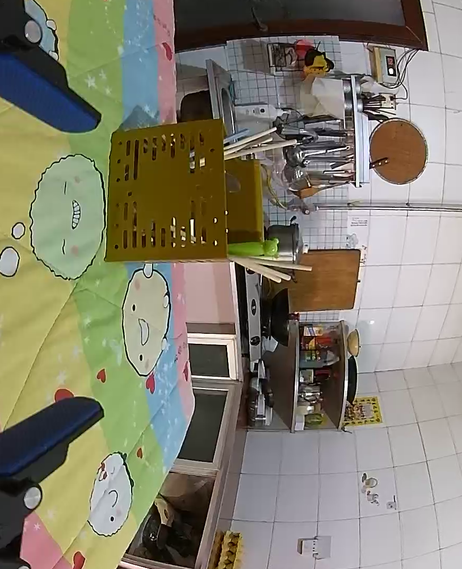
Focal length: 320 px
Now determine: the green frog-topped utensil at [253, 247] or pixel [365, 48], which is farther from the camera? Pixel [365, 48] is the more distant one.
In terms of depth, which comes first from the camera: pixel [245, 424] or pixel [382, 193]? Pixel [382, 193] sits closer.
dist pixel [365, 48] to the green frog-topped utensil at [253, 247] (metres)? ~1.64 m
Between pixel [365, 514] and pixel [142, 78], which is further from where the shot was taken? That would be pixel [365, 514].
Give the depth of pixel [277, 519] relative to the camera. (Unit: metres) The camera is 1.48 m from pixel [277, 519].
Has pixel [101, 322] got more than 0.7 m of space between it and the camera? No.
